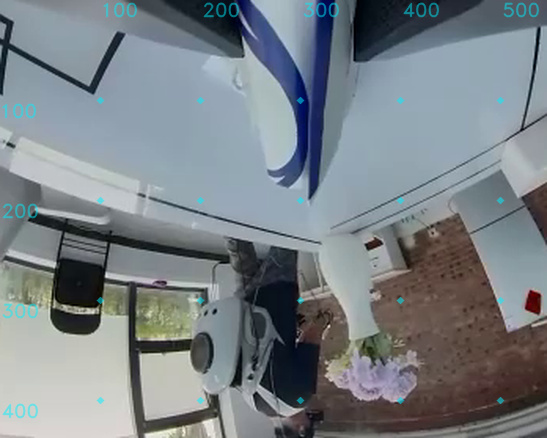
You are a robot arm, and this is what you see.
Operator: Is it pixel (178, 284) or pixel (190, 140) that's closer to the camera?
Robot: Pixel (190, 140)
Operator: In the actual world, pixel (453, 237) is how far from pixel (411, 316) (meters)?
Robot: Around 0.98 metres
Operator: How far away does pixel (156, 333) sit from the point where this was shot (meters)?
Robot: Around 2.52 metres
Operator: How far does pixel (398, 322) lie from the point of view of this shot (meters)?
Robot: Around 2.46 metres
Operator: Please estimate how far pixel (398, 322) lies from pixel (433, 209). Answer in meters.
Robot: Around 1.34 metres
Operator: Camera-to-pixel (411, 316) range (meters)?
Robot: Around 2.37 metres
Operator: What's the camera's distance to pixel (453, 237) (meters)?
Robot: Around 2.18 metres
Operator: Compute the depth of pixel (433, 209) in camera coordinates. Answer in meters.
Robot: Around 2.37 metres
